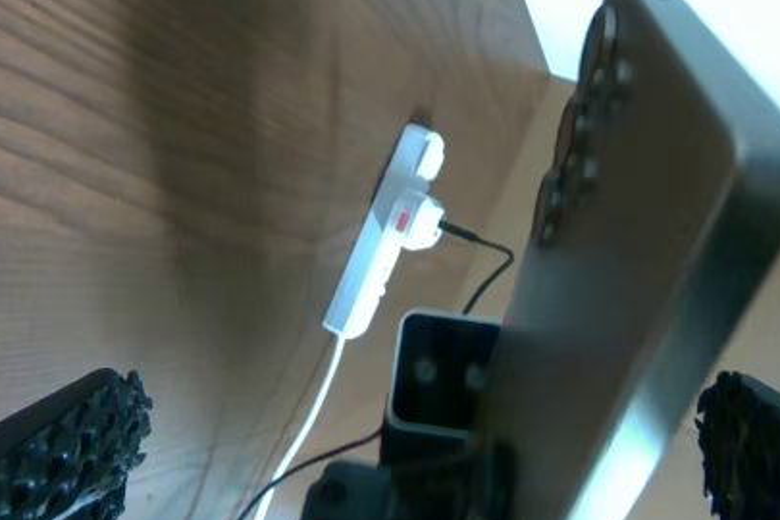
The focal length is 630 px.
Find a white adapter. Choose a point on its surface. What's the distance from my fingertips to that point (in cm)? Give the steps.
Where the fingertips would meet: pixel (420, 406), depth: about 9.5 cm
White adapter: pixel (407, 212), depth: about 55.6 cm
Forward = object depth - fingertip depth = 55.6 - 9.5 = 46.1 cm
Right of the fingertips: about -1.7 cm
Down from the fingertips: about -1.0 cm
Total distance = sqrt(forward^2 + right^2 + down^2) = sqrt(46.1^2 + (-1.7)^2 + (-1.0)^2) = 46.1 cm
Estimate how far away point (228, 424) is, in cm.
49.5
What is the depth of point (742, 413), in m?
0.091
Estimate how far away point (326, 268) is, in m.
0.553
